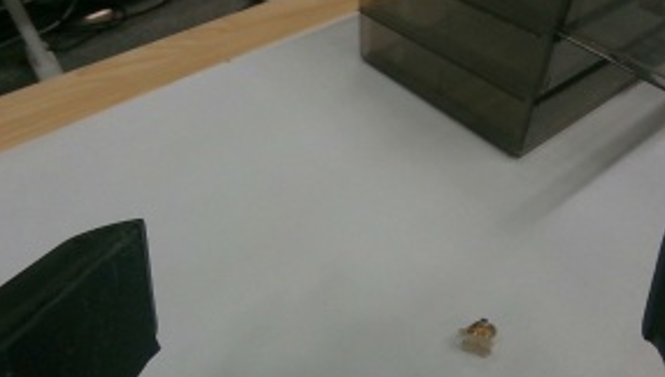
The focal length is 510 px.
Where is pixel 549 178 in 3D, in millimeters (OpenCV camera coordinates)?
(114, -5, 260)

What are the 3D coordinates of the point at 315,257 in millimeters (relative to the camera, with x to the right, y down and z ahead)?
(-8, 32, 232)

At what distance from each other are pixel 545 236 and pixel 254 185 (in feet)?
0.482

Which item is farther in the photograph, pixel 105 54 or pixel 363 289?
pixel 105 54

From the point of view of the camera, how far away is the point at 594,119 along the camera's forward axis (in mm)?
292

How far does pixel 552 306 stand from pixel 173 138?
220mm

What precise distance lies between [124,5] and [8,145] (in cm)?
168.2

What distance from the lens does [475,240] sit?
9.20 inches

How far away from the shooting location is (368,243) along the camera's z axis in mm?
236

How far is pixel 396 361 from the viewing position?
193mm

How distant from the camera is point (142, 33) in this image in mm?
1673

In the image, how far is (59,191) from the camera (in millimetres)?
271

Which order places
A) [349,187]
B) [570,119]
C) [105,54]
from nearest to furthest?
[349,187], [570,119], [105,54]

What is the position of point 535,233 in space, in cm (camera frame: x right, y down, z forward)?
(9.7, 2.2, 23.5)

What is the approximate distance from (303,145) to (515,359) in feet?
0.522

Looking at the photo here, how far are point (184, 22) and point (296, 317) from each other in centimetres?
169.2

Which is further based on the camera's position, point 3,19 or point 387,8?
point 3,19

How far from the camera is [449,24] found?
0.264 m

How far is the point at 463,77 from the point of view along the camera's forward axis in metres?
0.272

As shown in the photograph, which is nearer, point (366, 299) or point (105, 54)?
point (366, 299)

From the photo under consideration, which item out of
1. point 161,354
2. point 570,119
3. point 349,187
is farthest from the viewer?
point 570,119

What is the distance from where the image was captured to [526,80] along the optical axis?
0.240m

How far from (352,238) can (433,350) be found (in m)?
0.066
